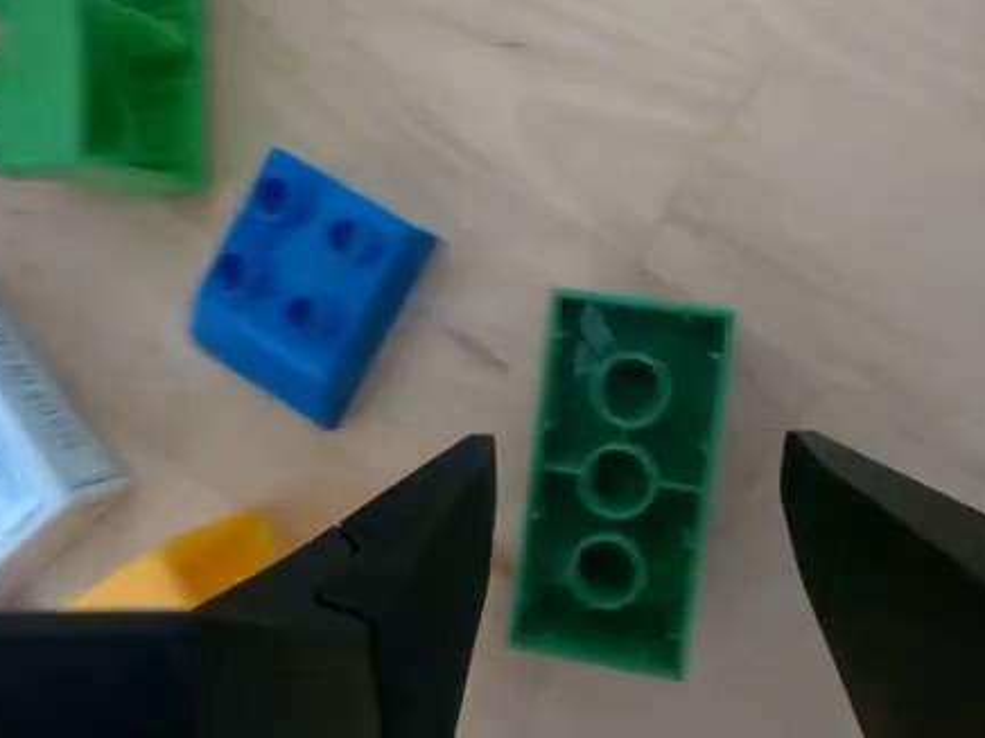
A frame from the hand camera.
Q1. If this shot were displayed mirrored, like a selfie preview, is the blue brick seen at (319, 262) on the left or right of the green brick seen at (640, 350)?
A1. Right.

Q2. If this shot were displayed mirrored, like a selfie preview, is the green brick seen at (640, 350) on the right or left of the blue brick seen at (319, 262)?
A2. Left.

